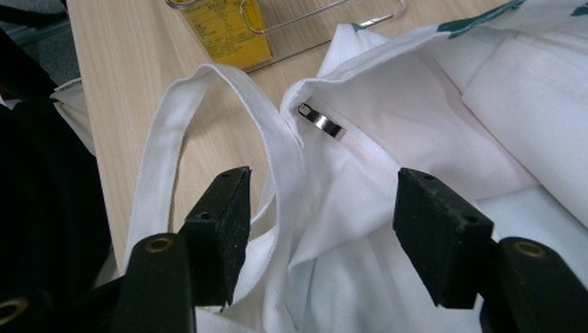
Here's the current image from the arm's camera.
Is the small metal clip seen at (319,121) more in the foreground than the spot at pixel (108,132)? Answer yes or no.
yes
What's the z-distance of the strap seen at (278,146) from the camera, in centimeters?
approx. 14.3 cm
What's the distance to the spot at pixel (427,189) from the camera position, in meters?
approx. 0.083 m
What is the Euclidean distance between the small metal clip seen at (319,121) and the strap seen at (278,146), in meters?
approx. 0.048 m
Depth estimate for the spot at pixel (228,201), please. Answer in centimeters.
approx. 8.0 cm
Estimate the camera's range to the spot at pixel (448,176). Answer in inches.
approx. 6.4 in
